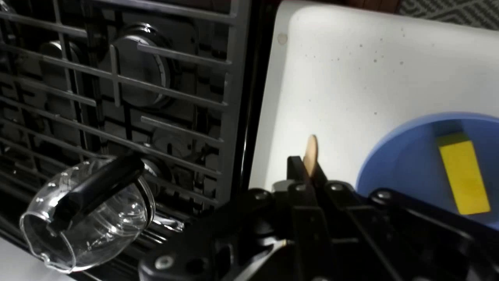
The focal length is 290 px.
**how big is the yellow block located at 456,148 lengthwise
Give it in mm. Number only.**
85

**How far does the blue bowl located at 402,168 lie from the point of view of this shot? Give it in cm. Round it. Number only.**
34

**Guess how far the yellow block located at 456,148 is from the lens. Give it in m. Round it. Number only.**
0.29

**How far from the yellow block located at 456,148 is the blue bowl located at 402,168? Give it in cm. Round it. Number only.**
6

